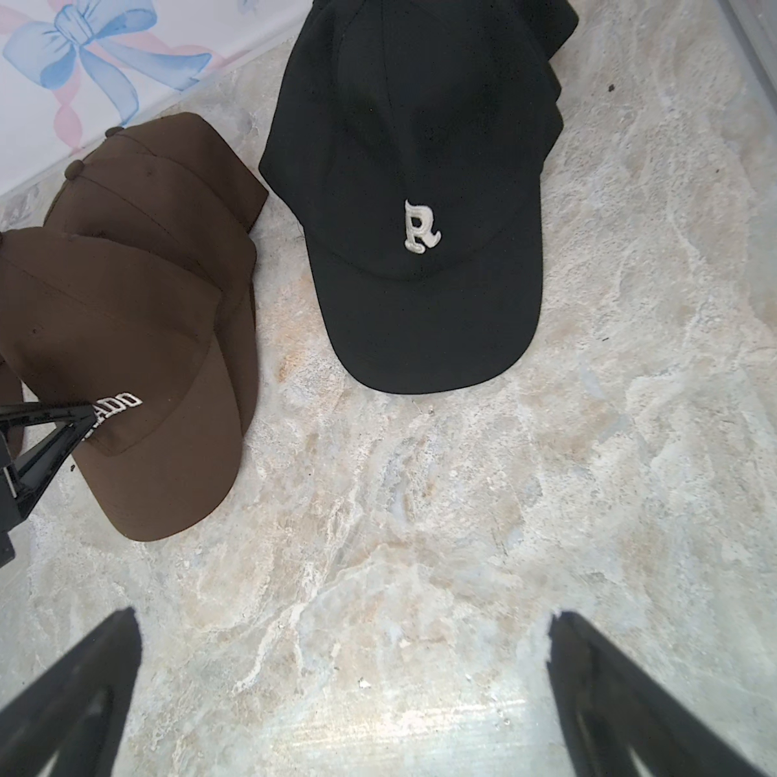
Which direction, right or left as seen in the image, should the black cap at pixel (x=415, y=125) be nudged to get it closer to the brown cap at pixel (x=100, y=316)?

Left

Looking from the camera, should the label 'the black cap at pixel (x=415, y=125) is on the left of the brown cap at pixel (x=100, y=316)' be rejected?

Yes

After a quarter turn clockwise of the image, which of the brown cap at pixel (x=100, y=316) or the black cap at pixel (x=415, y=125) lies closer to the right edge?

The black cap

